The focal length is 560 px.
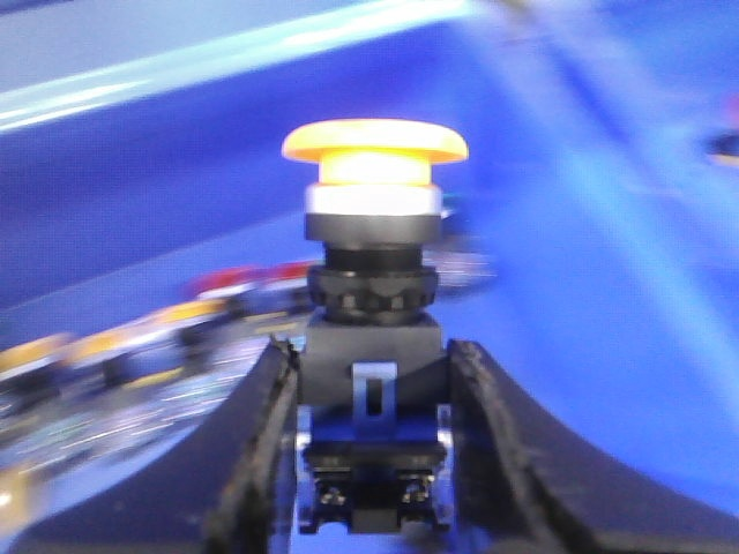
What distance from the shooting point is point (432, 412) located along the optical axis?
4.20 inches

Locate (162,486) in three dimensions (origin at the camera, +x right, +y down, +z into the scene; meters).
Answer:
(-0.023, 0.026, 0.064)

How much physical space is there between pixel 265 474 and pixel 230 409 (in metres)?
0.01

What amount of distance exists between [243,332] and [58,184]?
0.14 meters

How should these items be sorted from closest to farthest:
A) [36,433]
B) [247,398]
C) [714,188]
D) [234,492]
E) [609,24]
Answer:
[234,492], [247,398], [36,433], [609,24], [714,188]

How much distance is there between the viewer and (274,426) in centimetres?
8.6

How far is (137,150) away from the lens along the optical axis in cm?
32.7

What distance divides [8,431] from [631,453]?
1.182 feet

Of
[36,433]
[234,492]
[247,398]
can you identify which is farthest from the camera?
[36,433]

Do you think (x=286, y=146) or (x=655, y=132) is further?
(x=655, y=132)

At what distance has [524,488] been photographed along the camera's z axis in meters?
0.07

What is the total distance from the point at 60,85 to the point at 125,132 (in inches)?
1.45

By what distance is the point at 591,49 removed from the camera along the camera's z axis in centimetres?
35.2

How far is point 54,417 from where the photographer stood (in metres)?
0.34

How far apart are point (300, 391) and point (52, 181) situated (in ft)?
0.91

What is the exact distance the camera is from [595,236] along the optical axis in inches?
11.18

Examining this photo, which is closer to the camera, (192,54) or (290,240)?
(192,54)

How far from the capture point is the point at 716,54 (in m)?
0.54

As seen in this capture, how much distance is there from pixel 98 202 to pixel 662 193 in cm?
32.6

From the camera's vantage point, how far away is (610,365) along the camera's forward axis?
313mm

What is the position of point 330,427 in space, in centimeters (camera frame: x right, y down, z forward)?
(-0.7, 3.3, 10.6)

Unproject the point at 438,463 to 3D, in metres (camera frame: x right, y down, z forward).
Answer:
(0.012, 0.039, 0.105)
